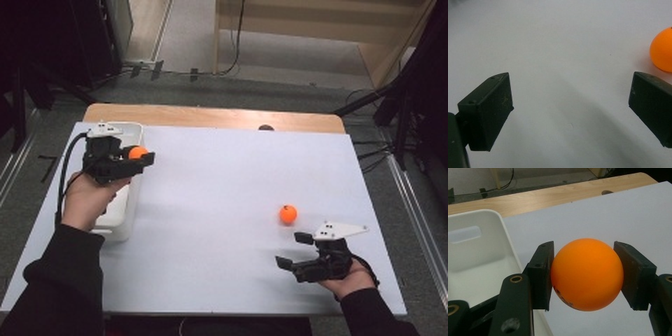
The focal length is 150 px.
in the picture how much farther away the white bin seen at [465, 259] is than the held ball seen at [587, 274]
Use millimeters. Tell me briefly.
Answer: The white bin seen at [465, 259] is farther by 160 millimeters.
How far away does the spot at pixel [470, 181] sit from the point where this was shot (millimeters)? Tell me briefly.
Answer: That's 1556 millimeters.
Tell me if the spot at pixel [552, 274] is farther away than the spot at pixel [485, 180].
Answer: no
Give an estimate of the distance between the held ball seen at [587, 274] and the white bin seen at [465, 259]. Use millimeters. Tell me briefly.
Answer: Approximately 225 millimeters.
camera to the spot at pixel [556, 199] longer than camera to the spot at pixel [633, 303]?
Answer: yes
